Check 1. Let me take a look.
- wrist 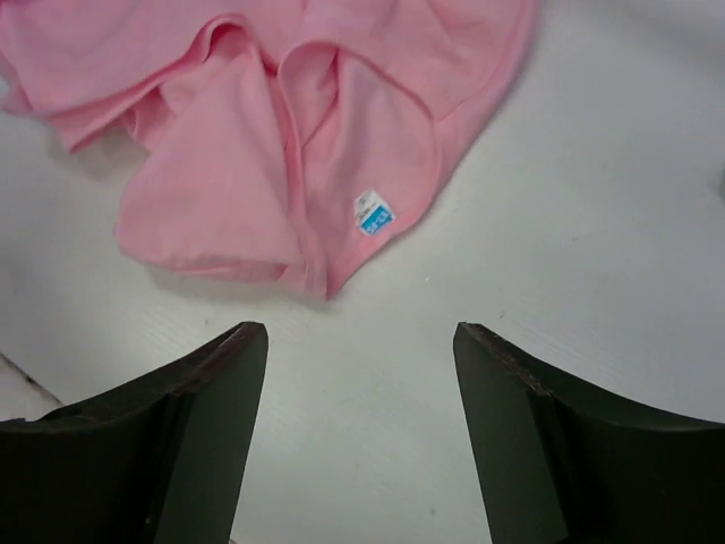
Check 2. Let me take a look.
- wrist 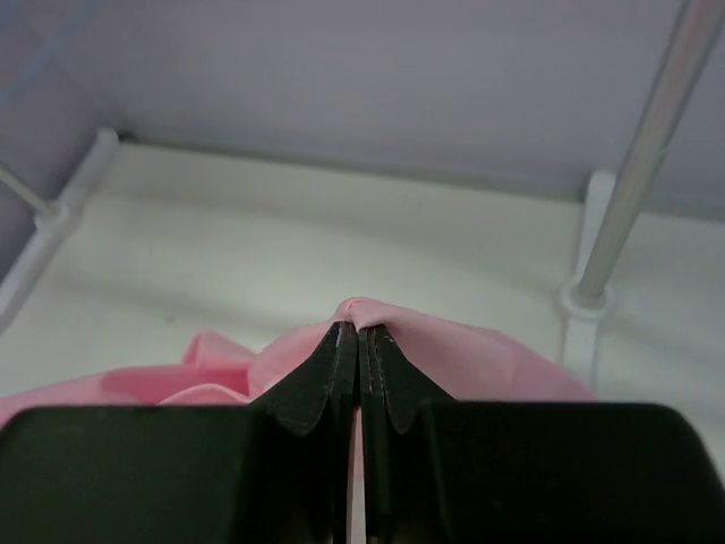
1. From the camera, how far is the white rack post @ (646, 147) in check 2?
294 mm
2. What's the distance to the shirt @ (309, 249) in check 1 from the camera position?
275 mm
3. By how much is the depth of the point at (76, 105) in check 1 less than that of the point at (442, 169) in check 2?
359 mm
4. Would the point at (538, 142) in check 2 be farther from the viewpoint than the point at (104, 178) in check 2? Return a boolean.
false
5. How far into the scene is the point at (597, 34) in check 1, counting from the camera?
297 mm
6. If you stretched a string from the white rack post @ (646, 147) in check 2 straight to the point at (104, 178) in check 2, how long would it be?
780 mm
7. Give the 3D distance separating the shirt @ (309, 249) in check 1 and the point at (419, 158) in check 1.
99 mm
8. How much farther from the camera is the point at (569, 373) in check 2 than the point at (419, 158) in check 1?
155 mm
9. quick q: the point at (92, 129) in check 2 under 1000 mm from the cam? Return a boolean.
true
